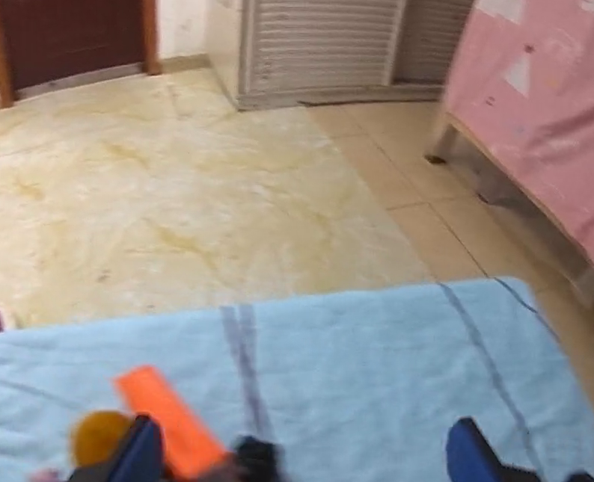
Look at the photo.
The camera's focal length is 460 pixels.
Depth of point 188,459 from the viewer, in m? Looks like 0.182 m.
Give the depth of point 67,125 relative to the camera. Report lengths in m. Depth: 1.948 m.
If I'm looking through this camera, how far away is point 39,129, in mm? 1925 mm.
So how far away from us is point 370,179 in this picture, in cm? It's about 179.5 cm away.
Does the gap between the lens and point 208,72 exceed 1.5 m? yes
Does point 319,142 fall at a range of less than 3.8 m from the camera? yes
